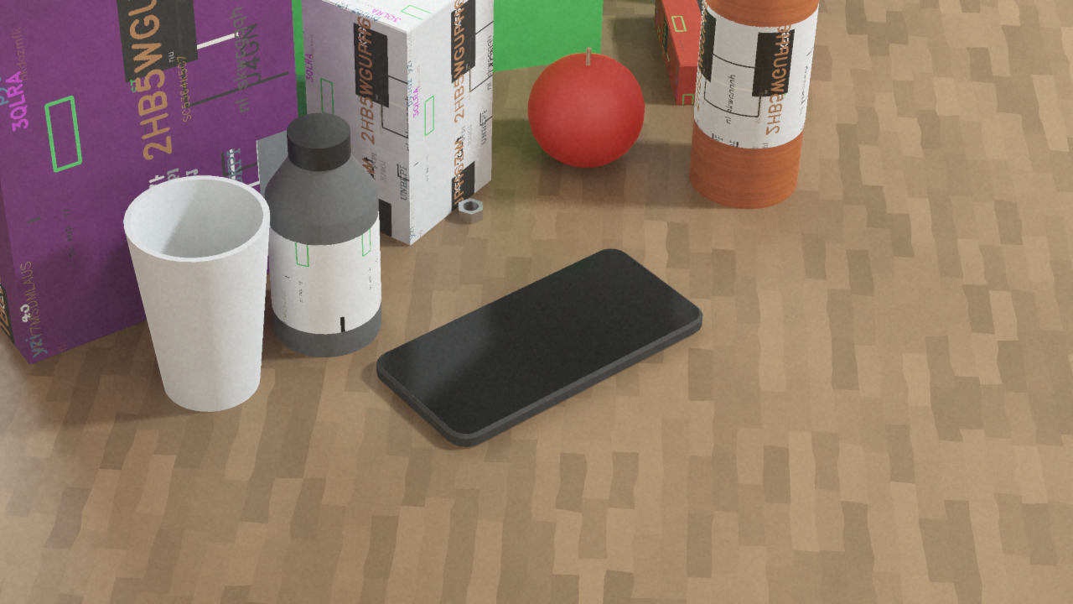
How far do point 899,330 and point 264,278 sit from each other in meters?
0.33

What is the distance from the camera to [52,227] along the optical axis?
1032 millimetres

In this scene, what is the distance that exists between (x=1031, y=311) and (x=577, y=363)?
0.24 meters

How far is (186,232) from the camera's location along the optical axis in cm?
104.0

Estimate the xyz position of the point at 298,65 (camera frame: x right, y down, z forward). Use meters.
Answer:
(-0.136, -0.135, 1.245)

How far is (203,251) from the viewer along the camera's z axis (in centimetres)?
104.8

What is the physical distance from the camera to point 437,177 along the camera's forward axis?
1.15 meters

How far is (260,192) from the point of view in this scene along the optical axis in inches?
43.17

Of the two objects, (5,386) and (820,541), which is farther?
(5,386)

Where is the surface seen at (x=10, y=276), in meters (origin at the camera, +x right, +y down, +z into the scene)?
(-0.252, -0.012, 1.042)

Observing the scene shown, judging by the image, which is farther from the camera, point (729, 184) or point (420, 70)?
point (729, 184)

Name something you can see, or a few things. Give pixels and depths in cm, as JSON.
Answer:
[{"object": "nut", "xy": [470, 210], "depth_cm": 116.7}, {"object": "phone", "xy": [537, 346], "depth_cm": 107.7}]

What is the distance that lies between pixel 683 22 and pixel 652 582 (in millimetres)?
431

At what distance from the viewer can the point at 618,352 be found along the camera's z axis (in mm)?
1075

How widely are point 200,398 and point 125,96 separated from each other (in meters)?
0.15

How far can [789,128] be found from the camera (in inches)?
45.68

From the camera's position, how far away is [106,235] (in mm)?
1054

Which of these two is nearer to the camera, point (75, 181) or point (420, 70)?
point (75, 181)
